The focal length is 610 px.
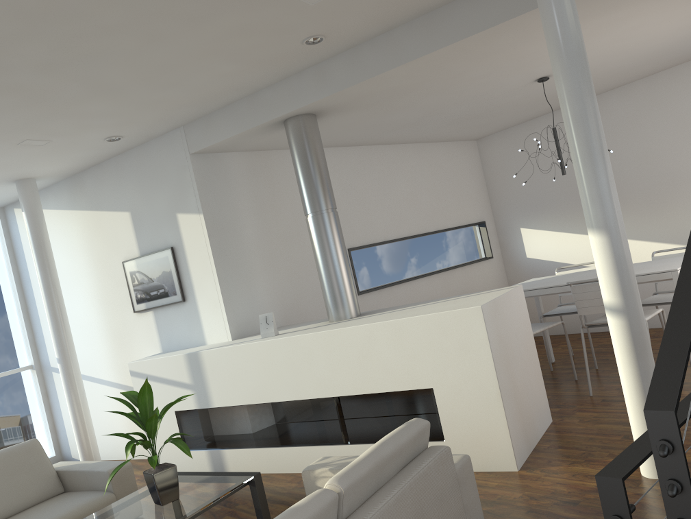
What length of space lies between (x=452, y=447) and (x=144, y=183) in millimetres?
2963

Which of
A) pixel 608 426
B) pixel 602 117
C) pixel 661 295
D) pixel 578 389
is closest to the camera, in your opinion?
pixel 608 426

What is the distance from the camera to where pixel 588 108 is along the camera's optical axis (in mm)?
2580

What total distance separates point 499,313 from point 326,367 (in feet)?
3.41

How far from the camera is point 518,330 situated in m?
3.41

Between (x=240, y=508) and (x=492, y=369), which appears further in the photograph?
(x=240, y=508)

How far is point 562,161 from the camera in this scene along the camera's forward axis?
14.6 ft

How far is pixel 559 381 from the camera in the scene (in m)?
4.47

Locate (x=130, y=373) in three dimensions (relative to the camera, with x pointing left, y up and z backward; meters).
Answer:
(1.58, -0.84, -4.44)

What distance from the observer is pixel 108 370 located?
507 cm

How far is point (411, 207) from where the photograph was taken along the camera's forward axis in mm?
5778

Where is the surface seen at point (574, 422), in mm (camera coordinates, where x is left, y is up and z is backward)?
(-1332, -949, -3515)

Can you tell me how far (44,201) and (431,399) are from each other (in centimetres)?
388

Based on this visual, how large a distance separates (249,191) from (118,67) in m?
1.65

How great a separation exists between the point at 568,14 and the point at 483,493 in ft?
7.09

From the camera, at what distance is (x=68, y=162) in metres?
4.57

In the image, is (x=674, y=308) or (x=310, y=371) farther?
(x=310, y=371)

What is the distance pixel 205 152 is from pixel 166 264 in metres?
0.88

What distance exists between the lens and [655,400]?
1.02 meters

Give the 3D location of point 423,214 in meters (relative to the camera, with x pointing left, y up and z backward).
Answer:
(-0.75, 0.44, -5.88)

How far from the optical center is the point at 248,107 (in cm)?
399

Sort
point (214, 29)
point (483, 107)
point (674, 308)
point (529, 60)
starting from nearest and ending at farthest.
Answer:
1. point (674, 308)
2. point (214, 29)
3. point (529, 60)
4. point (483, 107)
